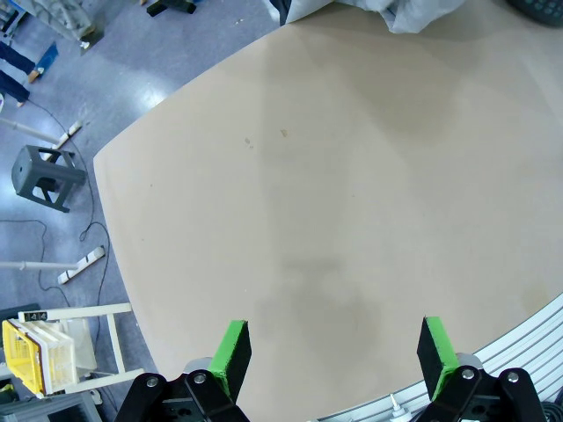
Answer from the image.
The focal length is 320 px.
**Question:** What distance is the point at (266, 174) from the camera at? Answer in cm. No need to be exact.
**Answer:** The camera is 46 centimetres from the point at (266, 174).

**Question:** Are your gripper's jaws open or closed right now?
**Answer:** They are open, with a wide gap between them.

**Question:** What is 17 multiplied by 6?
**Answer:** 17 multiplied by 6 is 102.

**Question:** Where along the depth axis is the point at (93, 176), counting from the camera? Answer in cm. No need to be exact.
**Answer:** That's 176 centimetres.

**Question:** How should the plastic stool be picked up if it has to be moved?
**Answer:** Grip it firmly and keep it upright.

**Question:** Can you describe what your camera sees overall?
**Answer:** A large, mostly bare beige tabletop fills most of the view, with some grey fabric at its top edge and two green-padded black fingers at the bottom. To the left is a shiny bluish-grey floor with a stool, cables, white frame legs and a yellow and white container. Part of a person's legs can be seen near the upper left.

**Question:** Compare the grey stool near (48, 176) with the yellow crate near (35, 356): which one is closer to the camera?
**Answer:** The yellow crate is nearer the lens.

